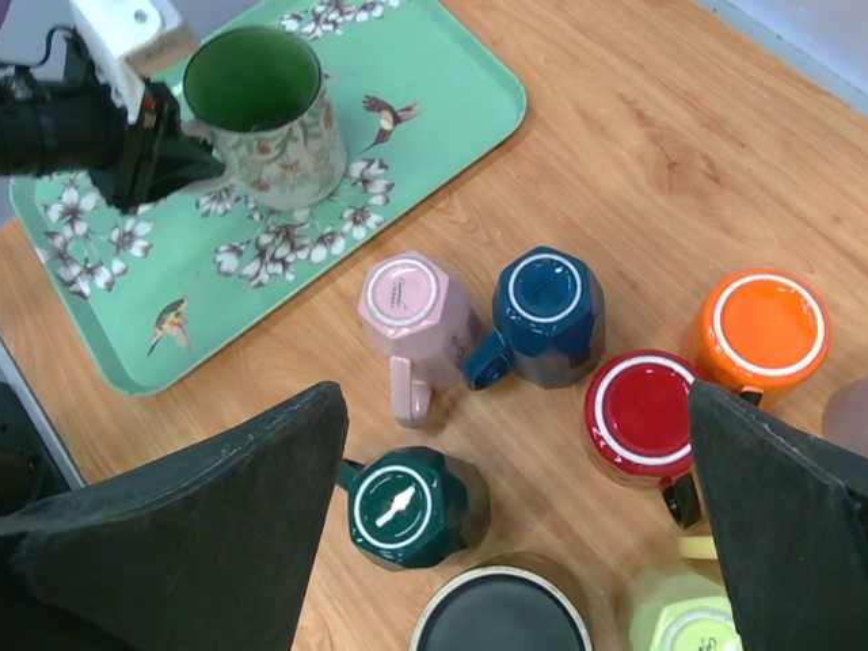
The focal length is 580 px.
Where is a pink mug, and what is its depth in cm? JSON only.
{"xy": [415, 308], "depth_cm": 38.1}
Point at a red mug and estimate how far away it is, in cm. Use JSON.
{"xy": [638, 389], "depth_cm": 37.3}
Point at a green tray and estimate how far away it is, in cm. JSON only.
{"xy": [191, 265], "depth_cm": 53.0}
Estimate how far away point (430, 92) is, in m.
0.564
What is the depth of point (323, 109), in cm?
45.7
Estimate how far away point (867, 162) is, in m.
0.500
